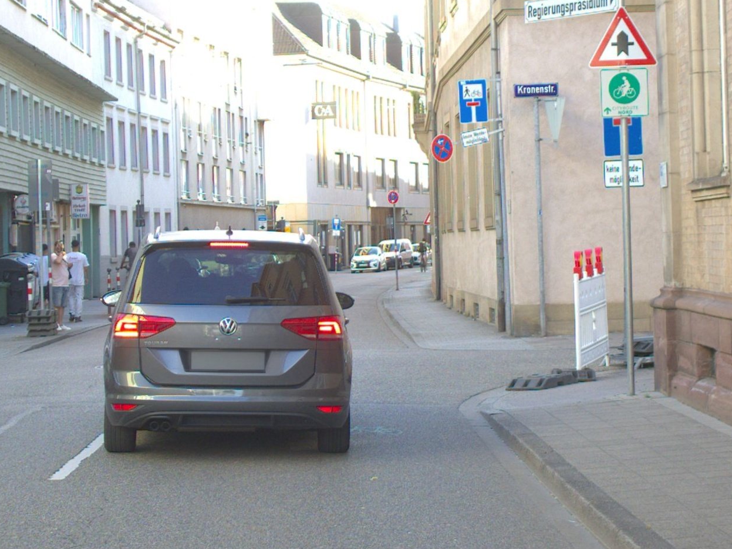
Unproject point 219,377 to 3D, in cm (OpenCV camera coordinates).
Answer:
(-100, 70, 1362)

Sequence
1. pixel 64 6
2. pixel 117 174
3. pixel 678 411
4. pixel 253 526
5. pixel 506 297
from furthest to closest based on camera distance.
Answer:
pixel 117 174 → pixel 64 6 → pixel 506 297 → pixel 678 411 → pixel 253 526

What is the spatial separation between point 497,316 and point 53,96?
19.5 metres

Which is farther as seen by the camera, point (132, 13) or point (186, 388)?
point (132, 13)

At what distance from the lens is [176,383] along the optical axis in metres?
13.6

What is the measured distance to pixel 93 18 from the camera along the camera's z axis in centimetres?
6230

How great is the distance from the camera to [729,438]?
1414 centimetres

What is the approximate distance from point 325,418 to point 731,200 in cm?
388

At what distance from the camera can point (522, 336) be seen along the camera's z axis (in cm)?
3009

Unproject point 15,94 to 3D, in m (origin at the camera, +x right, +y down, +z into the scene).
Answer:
(-7.89, -4.02, 45.07)

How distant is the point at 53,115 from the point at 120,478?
127 ft

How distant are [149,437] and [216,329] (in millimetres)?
878

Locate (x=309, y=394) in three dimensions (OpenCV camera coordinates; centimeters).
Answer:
(-39, 81, 1371)

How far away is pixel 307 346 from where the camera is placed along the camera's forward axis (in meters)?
13.7

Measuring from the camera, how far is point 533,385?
66.9 feet

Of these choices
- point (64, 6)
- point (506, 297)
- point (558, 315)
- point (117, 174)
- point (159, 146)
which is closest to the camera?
point (558, 315)

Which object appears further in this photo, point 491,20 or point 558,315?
point 491,20

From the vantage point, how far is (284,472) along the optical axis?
13.6 metres

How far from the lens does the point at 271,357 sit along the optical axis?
1365 centimetres

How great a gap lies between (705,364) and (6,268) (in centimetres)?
2963

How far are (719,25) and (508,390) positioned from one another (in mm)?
5435

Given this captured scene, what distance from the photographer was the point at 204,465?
13.9m

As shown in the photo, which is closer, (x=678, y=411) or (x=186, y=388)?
(x=186, y=388)
